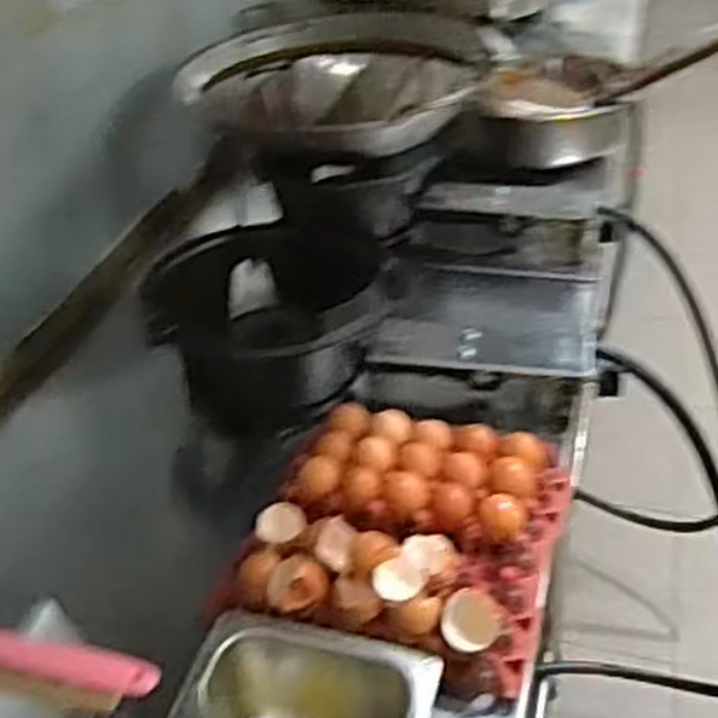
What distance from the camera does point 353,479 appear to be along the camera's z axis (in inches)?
37.65

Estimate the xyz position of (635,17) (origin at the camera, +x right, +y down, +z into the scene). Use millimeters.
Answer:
(684, -849, 2383)

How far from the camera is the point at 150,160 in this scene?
58.19 inches

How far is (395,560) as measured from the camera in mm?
822

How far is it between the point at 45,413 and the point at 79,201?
0.313 m

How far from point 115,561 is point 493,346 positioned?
56.6cm

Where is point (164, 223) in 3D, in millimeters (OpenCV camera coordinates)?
(-311, -218, 1496)

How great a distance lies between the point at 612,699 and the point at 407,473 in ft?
3.383

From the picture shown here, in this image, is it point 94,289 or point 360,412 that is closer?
point 360,412

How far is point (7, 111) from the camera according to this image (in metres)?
1.172

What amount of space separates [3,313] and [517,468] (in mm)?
687

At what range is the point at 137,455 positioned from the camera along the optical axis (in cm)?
129.4

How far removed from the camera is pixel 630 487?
2.010m

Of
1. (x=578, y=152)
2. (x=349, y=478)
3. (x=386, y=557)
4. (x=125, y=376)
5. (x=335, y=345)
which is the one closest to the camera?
(x=386, y=557)

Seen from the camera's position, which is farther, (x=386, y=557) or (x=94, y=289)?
(x=94, y=289)

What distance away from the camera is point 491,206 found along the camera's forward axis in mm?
1418

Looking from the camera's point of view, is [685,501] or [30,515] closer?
[30,515]

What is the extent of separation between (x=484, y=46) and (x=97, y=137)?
0.562 m

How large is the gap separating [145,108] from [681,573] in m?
1.334

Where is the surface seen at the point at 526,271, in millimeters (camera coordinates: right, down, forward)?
(247, -131, 1432)

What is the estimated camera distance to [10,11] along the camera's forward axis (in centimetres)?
115.0

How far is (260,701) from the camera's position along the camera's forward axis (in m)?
0.772

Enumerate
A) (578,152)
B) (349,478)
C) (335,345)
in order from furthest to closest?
(578,152)
(335,345)
(349,478)
